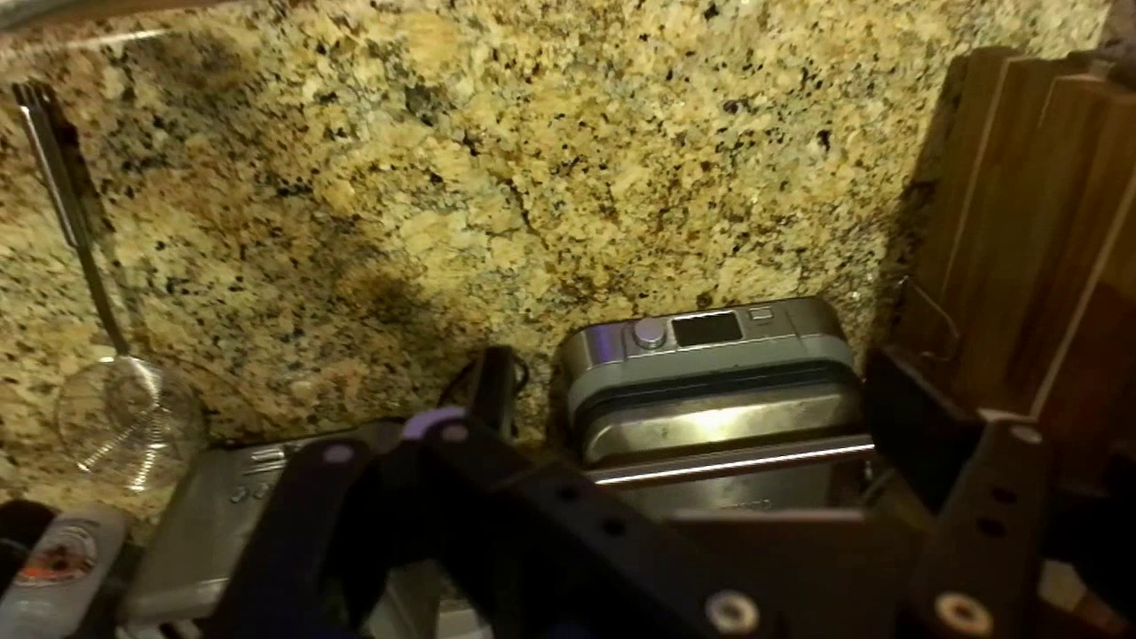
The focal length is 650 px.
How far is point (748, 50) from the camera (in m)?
0.549
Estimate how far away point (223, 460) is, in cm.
71.0
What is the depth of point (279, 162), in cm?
56.4
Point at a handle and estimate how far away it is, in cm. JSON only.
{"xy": [45, 121], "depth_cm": 51.9}
